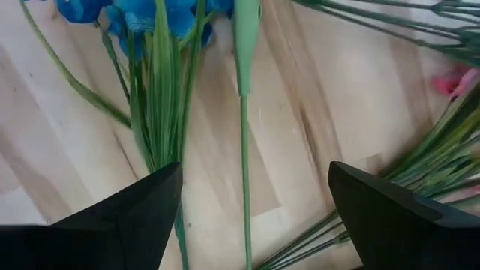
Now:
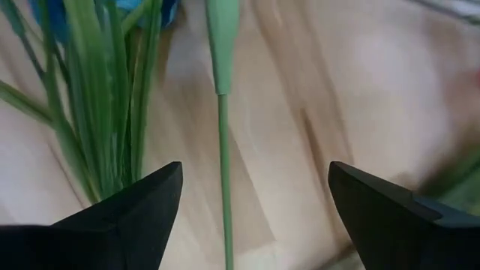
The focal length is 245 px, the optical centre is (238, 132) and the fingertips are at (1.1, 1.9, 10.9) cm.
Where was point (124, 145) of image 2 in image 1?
[173, 135]
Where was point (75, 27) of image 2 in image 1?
[154, 57]
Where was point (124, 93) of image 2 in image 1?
[177, 95]
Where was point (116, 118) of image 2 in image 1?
[171, 115]
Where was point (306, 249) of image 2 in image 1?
[304, 212]
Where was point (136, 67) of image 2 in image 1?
[184, 75]
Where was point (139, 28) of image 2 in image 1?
[186, 48]
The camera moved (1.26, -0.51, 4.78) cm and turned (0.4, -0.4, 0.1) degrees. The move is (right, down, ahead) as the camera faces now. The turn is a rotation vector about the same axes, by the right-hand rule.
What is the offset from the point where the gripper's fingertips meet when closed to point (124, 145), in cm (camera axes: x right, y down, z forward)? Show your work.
Same point in image 1: (173, 135)
Lens distortion: small
With the camera's turn undone = (173, 135) rotated by (-0.4, 0.4, -0.1) degrees = (175, 137)
Shift in x = 175 - 124 = 51 px
Pixels from centre = 175 - 238 = -63 px
Depth = (focal length * move right - pixels from centre * move ahead) / shift = (245 * 1.26 - (-63) * 4.78) / 51 = (308.7 - (-301.14)) / 51 = 609.84 / 51 = 12.0 cm
Right of the camera = (x - centre x) * depth / focal length = (124 - 238) * 12.0 / 245 = -5.6 cm
Down from the camera = (y - centre y) * depth / focal length = (145 - 132) * 12.0 / 245 = 0.6 cm
From the fingertips = (right, down, depth) - fingertips = (-5.6, 0.6, 12.0) - (1.1, 1.9, 10.9) = (-6.7, -1.3, 1.1) cm
Would the fingertips close on that exact spot? no
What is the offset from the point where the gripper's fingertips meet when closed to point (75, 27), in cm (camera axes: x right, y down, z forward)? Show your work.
Same point in image 1: (154, 57)
Lens distortion: small
With the camera's turn undone = (154, 57) rotated by (-0.4, 0.4, -0.1) degrees = (156, 59)
Shift in x = 156 - 75 = 81 px
Pixels from centre = 156 - 238 = -82 px
Depth = (focal length * move right - pixels from centre * move ahead) / shift = (245 * 1.26 - (-82) * 4.78) / 81 = (308.7 - (-391.96)) / 81 = 700.66 / 81 = 8.7 cm
Right of the camera ~ -5.9 cm
Down from the camera ~ -3.8 cm
From the fingertips = (right, down, depth) - fingertips = (-5.9, -3.8, 8.7) - (1.1, 1.9, 10.9) = (-7.0, -5.7, -2.2) cm
Would the fingertips close on that exact spot? no
